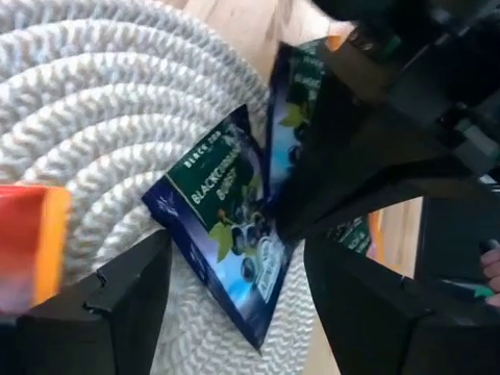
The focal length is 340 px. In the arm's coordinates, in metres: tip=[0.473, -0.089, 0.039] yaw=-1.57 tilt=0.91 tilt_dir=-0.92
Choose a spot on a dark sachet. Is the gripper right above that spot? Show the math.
Dark sachet: at (204, 201)
Spot straight below the gripper: (212, 248)
Offset right in the image ≈ -0.004 m
Offset up in the image ≈ 0.016 m
Image right, in the arm's axes = (cos(yaw), sin(yaw)) = (cos(-1.57), sin(-1.57)) = (0.001, -1.000)
Image up, in the arm's axes = (-sin(yaw), cos(yaw)) = (1.000, 0.001)
Move = offset right * image right + offset up * image up = -0.004 * (0.001, -1.000) + 0.016 * (1.000, 0.001) = (0.016, 0.004) m
Goal = tip + move = (0.473, -0.089) + (0.016, 0.004) = (0.489, -0.085) m
Distance to move = sqrt(0.016^2 + 0.004^2) = 0.016 m
Lined up (within 0.02 m)? 0.016 < 0.02, so yes
